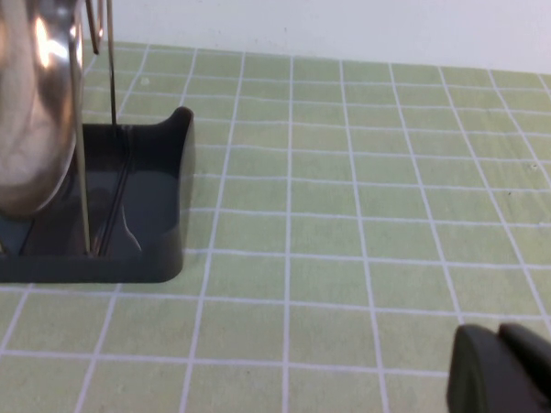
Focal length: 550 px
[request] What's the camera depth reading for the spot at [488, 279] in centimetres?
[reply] About 34.0 cm
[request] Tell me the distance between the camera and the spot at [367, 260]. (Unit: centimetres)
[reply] About 34.4 cm
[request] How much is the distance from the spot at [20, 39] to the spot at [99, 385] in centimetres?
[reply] About 16.9 cm
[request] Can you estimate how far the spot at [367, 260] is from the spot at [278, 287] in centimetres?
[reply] About 6.1 cm
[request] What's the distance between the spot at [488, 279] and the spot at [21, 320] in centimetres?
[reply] About 26.6 cm
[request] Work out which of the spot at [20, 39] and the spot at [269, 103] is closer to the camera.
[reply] The spot at [20, 39]
